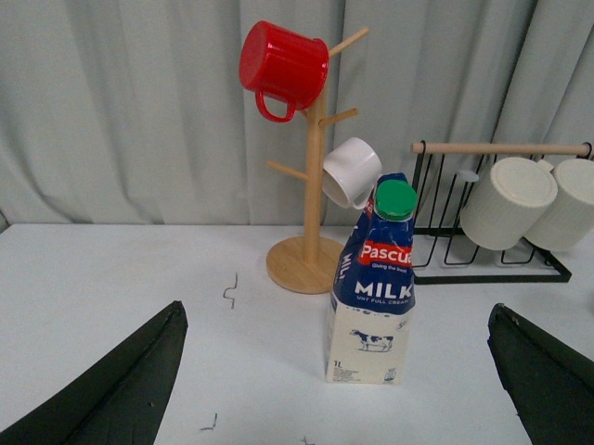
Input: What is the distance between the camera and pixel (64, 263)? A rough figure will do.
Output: Roughly 53 cm
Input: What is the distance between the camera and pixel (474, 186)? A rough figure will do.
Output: Roughly 47 cm
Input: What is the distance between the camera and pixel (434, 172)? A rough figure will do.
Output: Roughly 54 cm
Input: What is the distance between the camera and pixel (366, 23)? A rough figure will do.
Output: Roughly 43 cm
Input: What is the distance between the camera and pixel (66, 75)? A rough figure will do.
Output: Roughly 45 cm
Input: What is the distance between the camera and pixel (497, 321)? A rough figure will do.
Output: Roughly 10 cm
